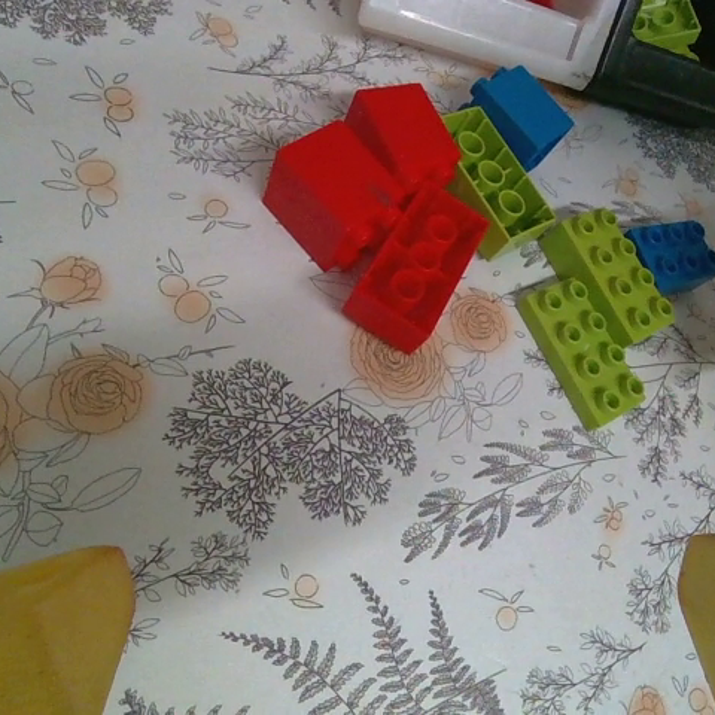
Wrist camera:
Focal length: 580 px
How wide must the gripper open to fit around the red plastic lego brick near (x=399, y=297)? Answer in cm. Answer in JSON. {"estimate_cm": 3.1}
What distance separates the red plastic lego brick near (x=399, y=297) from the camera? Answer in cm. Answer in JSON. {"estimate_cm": 21.0}
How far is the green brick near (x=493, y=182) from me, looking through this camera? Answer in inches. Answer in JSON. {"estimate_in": 10.1}
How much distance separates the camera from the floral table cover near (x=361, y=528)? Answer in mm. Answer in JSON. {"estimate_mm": 198}
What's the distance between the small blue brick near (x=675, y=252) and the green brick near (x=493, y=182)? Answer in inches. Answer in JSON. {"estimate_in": 4.1}
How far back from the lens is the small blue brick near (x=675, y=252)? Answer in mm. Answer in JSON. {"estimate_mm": 286}
